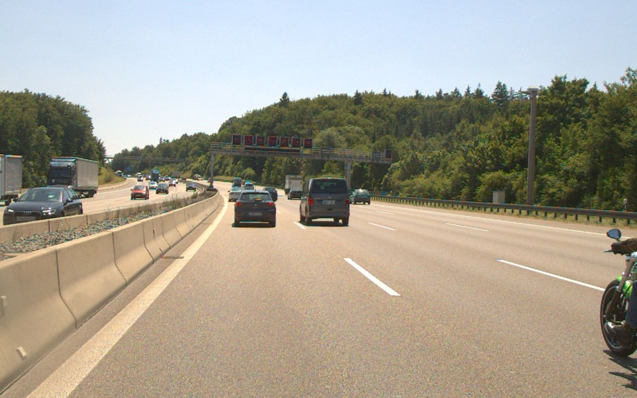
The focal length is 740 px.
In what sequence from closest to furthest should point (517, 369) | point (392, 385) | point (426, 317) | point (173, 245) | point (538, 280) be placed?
point (392, 385) < point (517, 369) < point (426, 317) < point (538, 280) < point (173, 245)

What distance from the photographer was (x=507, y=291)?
11465mm

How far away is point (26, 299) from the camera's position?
257 inches

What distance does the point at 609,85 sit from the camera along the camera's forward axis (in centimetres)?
5131

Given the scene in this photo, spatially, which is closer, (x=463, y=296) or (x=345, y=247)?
(x=463, y=296)

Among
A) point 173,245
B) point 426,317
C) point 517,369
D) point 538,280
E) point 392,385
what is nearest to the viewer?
point 392,385

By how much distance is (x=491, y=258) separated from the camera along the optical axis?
17.1 meters

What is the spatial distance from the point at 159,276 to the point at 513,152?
2335 inches

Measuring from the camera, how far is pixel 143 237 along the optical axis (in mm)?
14351

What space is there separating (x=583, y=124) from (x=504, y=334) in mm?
56747

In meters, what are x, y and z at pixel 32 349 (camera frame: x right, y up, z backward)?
(-2.42, -1.22, -6.16)

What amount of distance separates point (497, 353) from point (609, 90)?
48418mm

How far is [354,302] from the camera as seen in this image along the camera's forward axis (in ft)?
32.9

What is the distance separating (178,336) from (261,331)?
89cm

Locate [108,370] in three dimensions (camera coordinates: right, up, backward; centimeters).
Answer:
(-173, -134, -601)

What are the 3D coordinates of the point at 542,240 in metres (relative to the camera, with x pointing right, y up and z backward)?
(6.97, -1.23, -23.48)

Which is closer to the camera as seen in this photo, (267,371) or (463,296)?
(267,371)

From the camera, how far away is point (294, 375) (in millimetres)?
6124

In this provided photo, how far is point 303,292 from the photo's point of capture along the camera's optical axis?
35.8ft

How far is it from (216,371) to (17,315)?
5.87 feet

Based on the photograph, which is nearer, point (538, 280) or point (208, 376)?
point (208, 376)

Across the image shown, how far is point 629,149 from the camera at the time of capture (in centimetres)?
4504

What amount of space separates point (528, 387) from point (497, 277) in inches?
299
